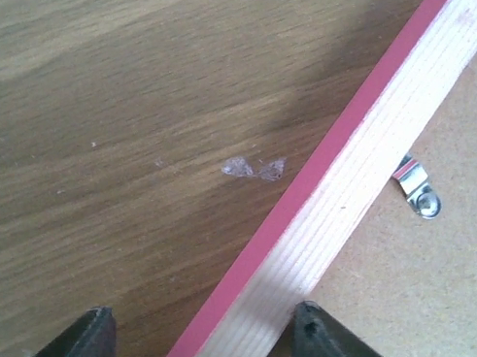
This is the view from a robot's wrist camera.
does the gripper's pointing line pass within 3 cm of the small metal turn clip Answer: No
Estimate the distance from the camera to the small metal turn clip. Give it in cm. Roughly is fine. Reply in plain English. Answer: The camera sees the small metal turn clip at a depth of 11 cm.
